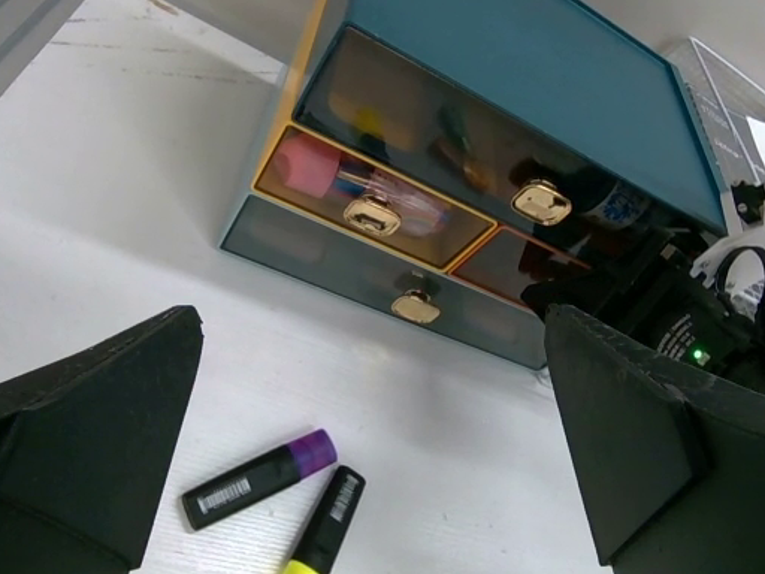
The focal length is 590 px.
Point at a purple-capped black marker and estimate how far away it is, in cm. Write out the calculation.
Location: (295, 461)
Edge pixels: (186, 515), (331, 443)
Apparent size = sqrt((331 - 186)^2 + (515 - 443)^2) = 162 px
Real size: about 10.4 cm
Depth = focal length * real size / apparent size = 590 * 10.4 / 162 = 37.9 cm
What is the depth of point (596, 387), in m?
0.113
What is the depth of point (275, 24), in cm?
63.9
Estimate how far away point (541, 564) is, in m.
0.464
